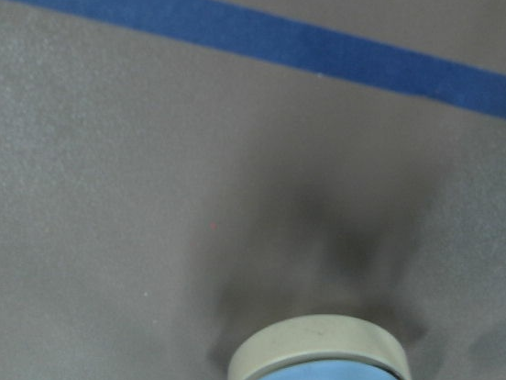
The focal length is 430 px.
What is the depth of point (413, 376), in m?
0.169
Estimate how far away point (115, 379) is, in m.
0.165
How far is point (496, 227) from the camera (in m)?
0.132
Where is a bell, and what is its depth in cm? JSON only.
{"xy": [320, 366], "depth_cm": 13.5}
